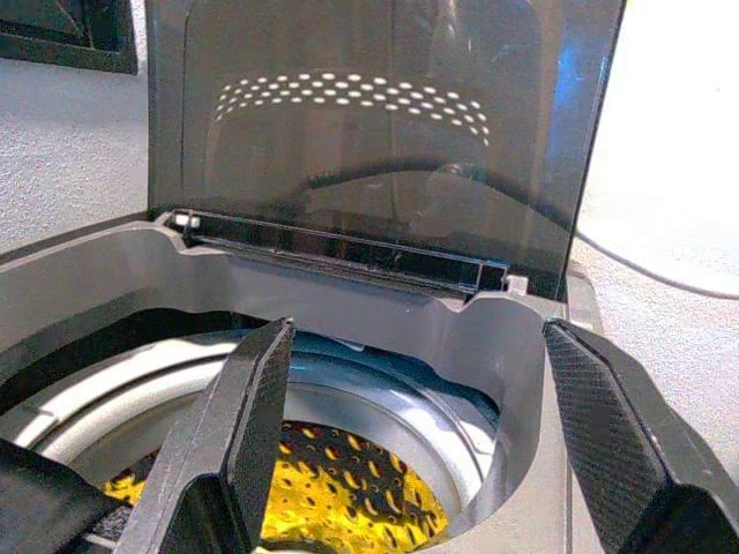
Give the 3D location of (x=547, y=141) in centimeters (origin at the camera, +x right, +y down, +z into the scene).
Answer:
(13.1, -9.6, 33.8)

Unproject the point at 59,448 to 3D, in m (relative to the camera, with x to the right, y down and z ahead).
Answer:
(-0.261, 0.148, 0.383)

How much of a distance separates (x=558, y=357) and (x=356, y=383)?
0.396 m

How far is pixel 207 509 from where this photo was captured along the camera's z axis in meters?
0.069

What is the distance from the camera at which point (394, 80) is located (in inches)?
14.60

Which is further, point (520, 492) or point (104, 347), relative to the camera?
point (104, 347)

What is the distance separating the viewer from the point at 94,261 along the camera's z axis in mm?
412

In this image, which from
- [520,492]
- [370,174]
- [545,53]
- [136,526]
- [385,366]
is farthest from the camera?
[385,366]

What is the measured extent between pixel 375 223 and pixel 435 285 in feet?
0.258

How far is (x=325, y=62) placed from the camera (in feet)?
1.270

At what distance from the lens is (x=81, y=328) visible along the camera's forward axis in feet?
1.339

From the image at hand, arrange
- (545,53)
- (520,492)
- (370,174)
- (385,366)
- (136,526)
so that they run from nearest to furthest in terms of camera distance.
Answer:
(136,526), (520,492), (545,53), (370,174), (385,366)

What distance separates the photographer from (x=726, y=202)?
16.26 inches

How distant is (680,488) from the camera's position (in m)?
0.066

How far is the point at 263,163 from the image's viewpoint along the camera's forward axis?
0.432 meters

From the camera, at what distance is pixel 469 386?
14.75 inches

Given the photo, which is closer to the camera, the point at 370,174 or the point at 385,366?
the point at 370,174

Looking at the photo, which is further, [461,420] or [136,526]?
[461,420]

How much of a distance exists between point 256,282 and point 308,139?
145 millimetres

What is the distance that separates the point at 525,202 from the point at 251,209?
10.06 inches

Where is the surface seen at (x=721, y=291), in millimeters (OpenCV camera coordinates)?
(280, 16, 365)

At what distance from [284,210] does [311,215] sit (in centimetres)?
2.8

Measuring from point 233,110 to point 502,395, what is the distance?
1.123 ft
